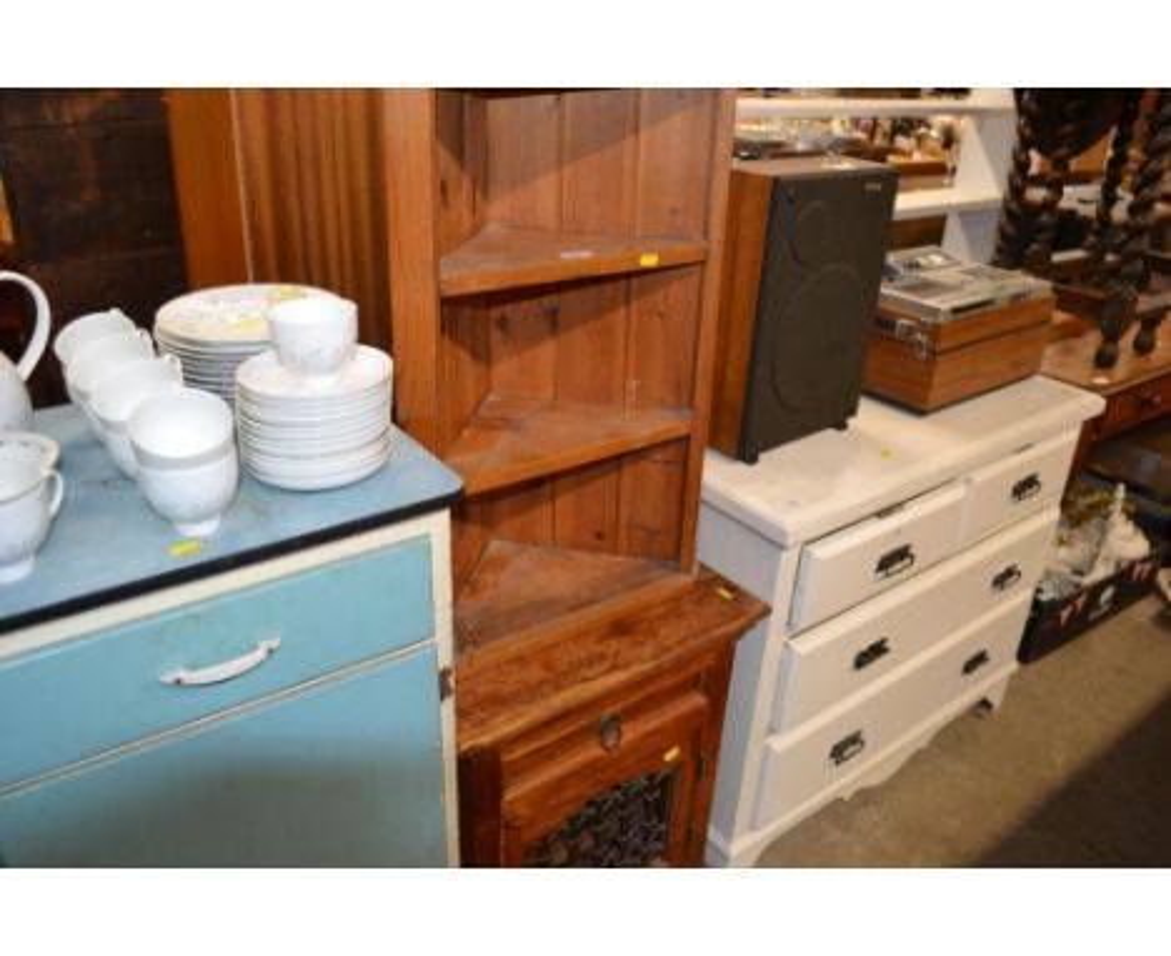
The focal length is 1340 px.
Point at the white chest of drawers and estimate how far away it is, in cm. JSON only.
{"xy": [874, 589], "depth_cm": 189.0}
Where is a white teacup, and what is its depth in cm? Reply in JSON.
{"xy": [128, 399], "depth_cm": 130.8}
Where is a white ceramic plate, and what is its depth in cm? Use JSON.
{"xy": [226, 314], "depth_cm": 146.2}
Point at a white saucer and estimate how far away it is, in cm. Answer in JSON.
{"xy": [306, 391], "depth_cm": 129.8}
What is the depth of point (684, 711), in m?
1.800
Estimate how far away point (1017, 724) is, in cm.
245.6
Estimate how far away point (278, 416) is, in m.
1.306
